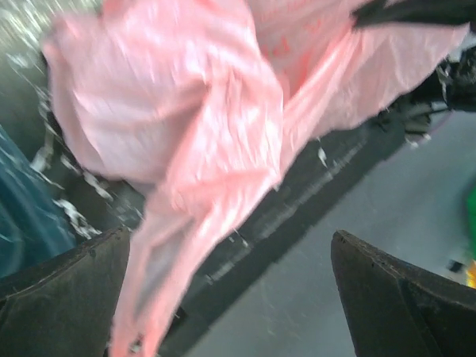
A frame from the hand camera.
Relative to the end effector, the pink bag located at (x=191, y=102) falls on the left.
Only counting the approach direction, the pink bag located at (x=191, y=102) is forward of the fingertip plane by 0.090 m.
